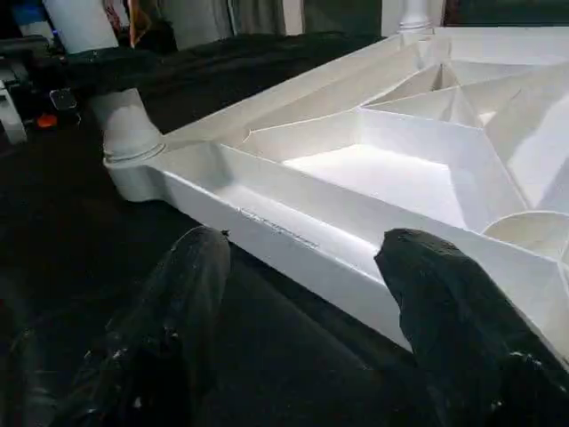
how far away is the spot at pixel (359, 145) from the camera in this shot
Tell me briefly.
In camera coordinates, the spot at pixel (359, 145) has a depth of 33.5 cm.

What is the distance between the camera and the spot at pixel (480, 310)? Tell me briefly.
The distance from the camera to the spot at pixel (480, 310) is 6.8 cm.

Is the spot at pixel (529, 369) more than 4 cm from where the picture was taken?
yes

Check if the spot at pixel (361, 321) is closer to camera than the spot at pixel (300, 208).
yes

